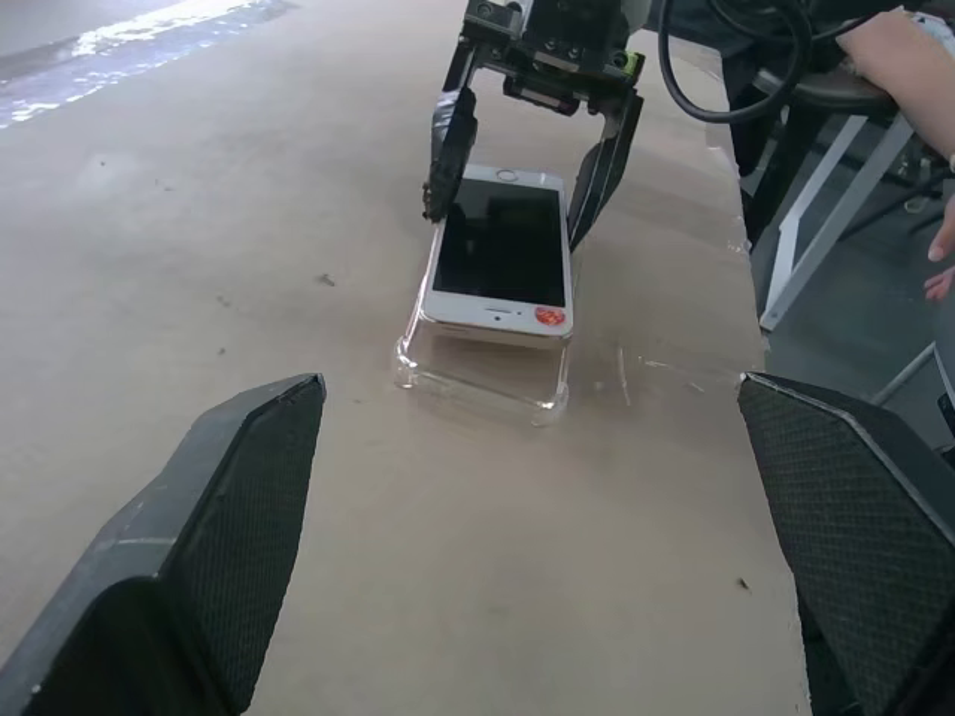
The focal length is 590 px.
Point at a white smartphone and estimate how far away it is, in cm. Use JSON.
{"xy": [499, 287], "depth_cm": 22.3}
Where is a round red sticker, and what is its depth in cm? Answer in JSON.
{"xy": [552, 316], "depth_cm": 21.3}
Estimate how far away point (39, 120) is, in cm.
27.1
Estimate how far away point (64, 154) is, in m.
0.256
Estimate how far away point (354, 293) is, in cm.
22.8
